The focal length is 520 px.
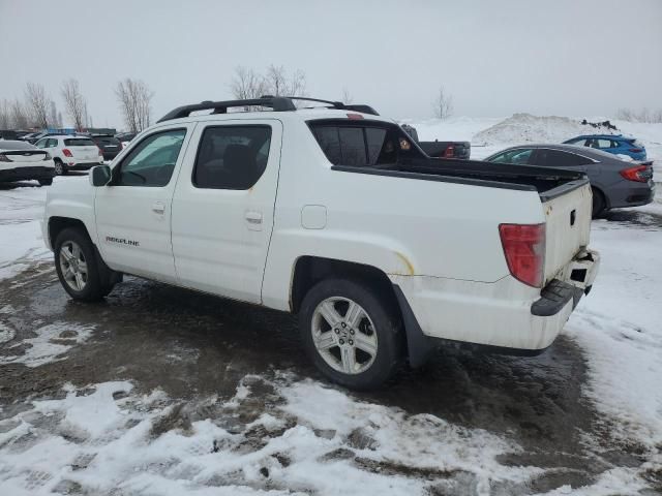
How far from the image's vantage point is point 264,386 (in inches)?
139

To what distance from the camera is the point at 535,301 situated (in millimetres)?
2811

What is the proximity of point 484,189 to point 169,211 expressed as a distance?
2.52 m

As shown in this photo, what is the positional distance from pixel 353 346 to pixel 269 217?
1034mm

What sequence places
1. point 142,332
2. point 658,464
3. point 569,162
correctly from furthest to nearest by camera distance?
point 569,162 → point 142,332 → point 658,464

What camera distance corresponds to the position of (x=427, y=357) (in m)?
3.24

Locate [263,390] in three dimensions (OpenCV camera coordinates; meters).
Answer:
(-0.46, 0.96, 3.49)

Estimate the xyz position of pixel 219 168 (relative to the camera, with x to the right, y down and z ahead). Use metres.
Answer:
(-0.85, -0.60, 3.94)

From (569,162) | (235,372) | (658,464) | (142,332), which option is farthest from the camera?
(569,162)

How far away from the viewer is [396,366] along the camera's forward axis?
3291mm

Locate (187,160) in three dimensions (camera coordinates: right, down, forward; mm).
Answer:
(-1145, -699, 4137)

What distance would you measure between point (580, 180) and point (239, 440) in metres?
3.06

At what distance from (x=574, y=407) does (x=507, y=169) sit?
1922 mm

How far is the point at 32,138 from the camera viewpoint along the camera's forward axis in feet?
117

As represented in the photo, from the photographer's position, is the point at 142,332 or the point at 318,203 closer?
the point at 318,203

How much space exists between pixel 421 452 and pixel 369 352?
0.72m

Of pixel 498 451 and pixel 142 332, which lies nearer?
pixel 498 451

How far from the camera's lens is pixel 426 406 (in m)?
3.29

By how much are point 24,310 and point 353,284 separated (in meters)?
3.69

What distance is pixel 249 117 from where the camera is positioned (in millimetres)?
3852

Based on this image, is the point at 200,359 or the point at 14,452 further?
the point at 200,359

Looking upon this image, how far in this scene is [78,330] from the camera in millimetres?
4547

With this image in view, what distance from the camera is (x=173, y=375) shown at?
3.70 metres
